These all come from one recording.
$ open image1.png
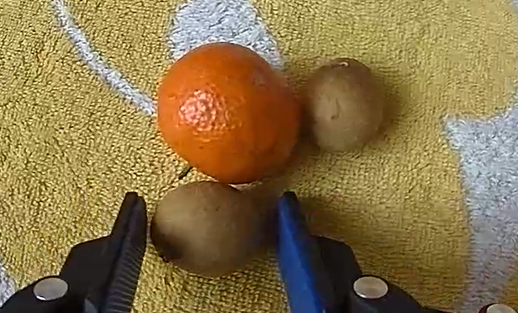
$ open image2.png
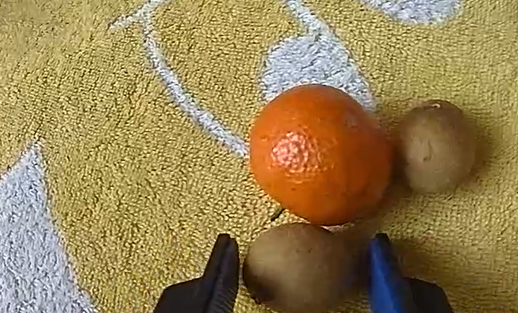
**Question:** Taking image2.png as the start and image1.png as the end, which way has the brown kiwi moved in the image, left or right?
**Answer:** left

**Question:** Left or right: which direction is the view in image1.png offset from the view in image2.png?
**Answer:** right

